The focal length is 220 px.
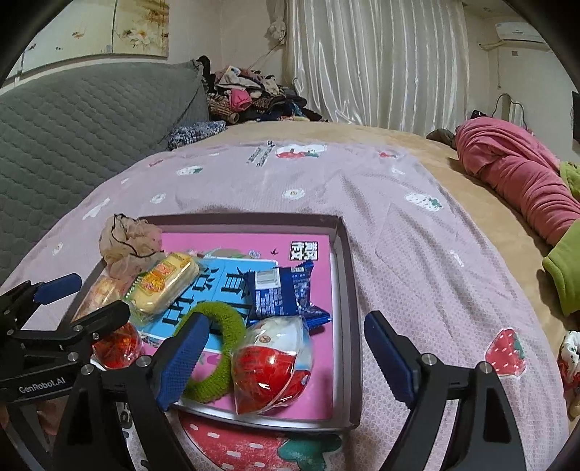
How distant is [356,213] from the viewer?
310 mm

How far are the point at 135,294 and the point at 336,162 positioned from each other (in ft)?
1.575

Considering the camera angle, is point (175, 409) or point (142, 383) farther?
point (175, 409)

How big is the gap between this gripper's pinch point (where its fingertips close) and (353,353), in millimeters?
62

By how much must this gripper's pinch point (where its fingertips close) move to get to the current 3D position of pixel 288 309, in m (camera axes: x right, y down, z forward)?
(-0.001, 0.008, 0.042)

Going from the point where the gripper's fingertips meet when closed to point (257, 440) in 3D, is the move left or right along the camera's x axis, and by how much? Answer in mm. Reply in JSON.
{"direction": "left", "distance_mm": 23}

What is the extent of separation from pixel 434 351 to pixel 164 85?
147.8cm

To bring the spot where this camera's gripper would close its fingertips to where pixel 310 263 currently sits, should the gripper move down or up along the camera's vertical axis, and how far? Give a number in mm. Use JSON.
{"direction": "up", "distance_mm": 26}

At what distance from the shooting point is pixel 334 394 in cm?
13.6

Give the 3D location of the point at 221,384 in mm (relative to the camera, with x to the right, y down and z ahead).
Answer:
(-47, 92, 131)

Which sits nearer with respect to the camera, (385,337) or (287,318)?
(385,337)

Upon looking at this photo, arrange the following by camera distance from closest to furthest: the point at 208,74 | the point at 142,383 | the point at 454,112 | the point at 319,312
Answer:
the point at 142,383 → the point at 319,312 → the point at 208,74 → the point at 454,112

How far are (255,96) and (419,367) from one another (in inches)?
72.37

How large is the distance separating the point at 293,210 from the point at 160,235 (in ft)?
0.622

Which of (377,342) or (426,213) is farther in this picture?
(426,213)

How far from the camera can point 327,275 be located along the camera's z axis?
228 mm

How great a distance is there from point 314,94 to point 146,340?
94.43 inches

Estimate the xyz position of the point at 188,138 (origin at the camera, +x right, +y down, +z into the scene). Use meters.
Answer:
(-0.500, -0.575, 0.931)

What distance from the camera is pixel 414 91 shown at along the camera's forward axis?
5.498 ft

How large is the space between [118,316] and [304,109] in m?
2.089

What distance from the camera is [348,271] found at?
0.206 m

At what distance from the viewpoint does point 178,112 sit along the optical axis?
3.205 feet

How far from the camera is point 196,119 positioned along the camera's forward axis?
116.8 centimetres

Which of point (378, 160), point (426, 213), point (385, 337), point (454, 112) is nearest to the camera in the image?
point (385, 337)

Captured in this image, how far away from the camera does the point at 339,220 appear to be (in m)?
0.261

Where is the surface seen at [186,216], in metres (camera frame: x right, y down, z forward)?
(-0.144, -0.052, 0.291)

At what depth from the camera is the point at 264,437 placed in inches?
4.54
